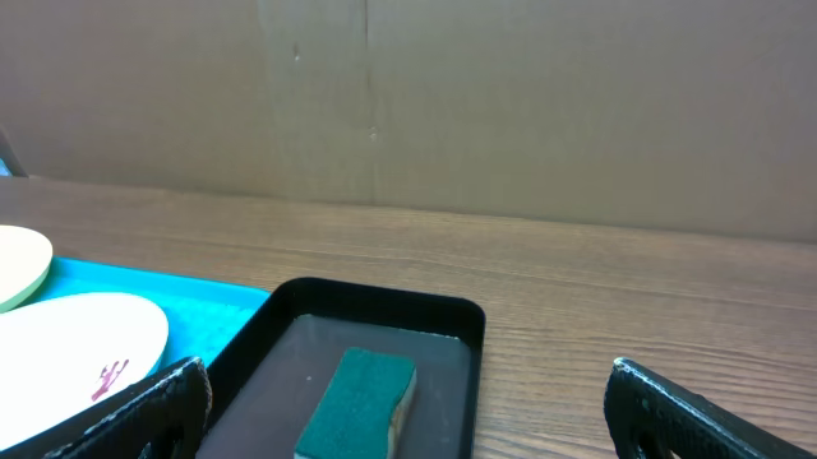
### Give the coordinates of the green sponge relative to where the fingertips meet when the gripper is closed, in metres, camera axes x right, y down, z forward.
[-0.031, 0.086, 0.162]

